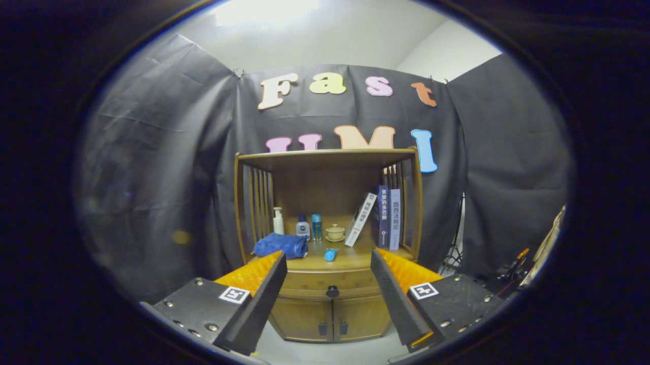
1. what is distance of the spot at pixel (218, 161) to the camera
about 79.1 cm
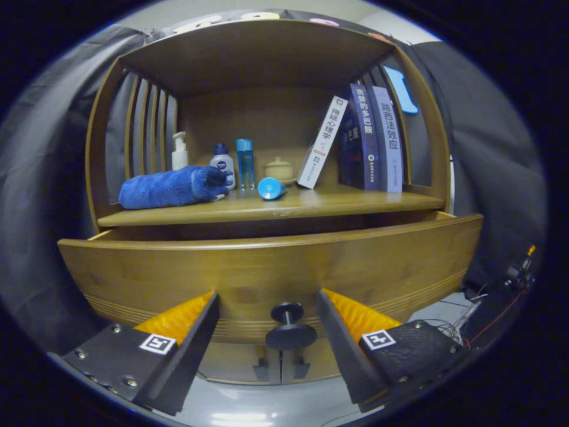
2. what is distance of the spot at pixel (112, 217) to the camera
about 20.7 cm
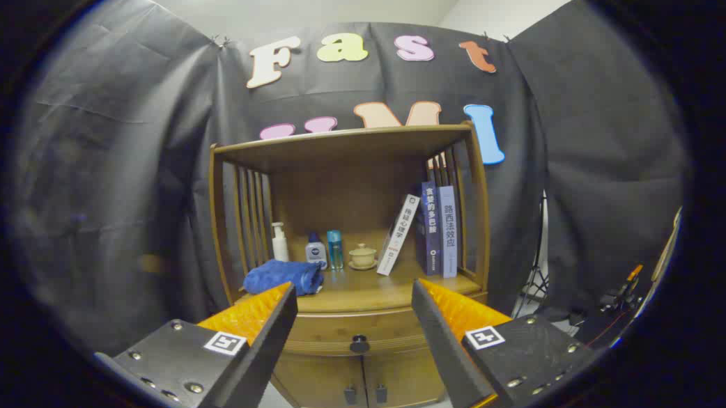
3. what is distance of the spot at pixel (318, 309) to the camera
about 40.2 cm
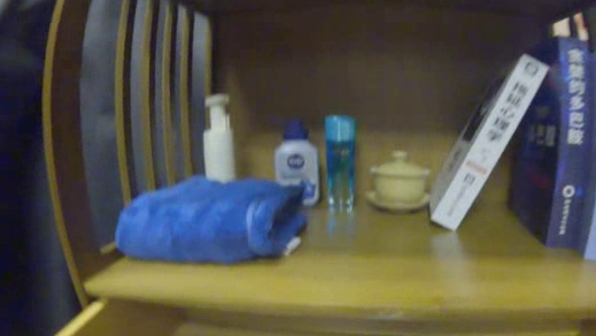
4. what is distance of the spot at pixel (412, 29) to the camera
about 54.0 cm
